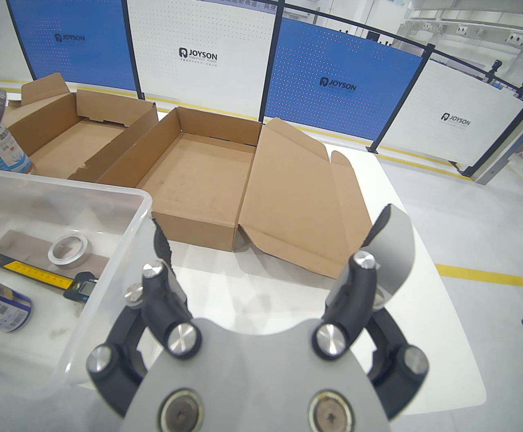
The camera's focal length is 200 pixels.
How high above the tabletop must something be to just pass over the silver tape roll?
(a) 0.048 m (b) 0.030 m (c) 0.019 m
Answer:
(c) 0.019 m
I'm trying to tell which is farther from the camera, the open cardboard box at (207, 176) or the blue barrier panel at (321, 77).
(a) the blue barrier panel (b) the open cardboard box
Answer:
(a) the blue barrier panel
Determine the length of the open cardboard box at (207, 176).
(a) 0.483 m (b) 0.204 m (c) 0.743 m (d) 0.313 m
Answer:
(a) 0.483 m
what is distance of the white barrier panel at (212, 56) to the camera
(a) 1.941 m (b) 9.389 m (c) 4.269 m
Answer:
(a) 1.941 m
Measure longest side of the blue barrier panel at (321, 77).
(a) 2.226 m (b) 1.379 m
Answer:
(b) 1.379 m
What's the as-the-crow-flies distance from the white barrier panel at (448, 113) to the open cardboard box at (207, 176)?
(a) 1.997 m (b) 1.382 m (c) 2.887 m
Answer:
(c) 2.887 m
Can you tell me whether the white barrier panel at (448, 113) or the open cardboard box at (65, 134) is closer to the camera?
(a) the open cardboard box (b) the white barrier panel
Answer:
(a) the open cardboard box
